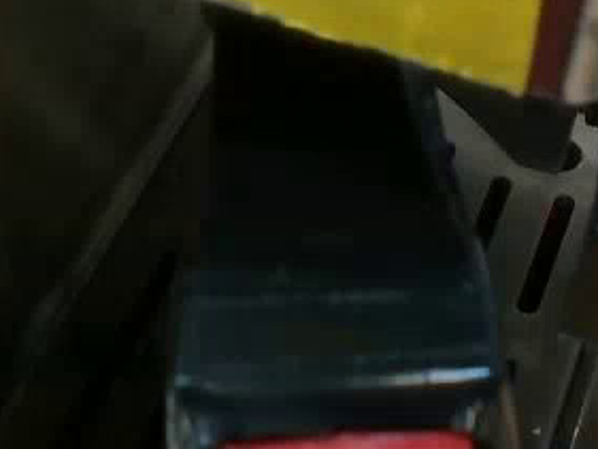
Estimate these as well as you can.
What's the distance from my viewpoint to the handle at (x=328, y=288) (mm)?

100

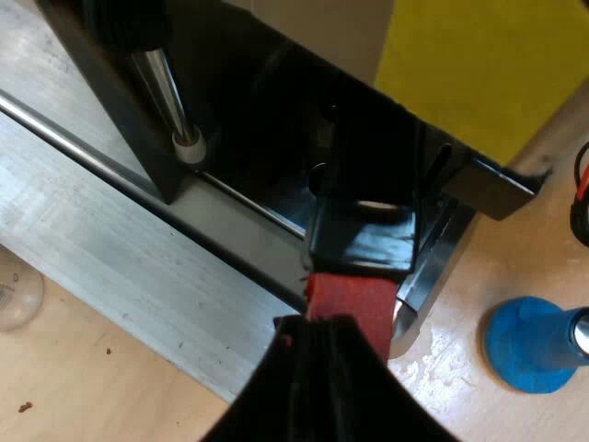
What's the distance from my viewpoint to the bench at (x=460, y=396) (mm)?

297

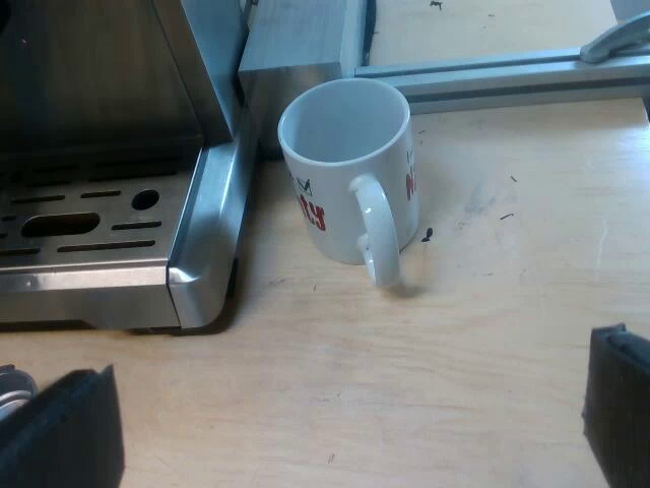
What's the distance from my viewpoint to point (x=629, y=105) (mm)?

480

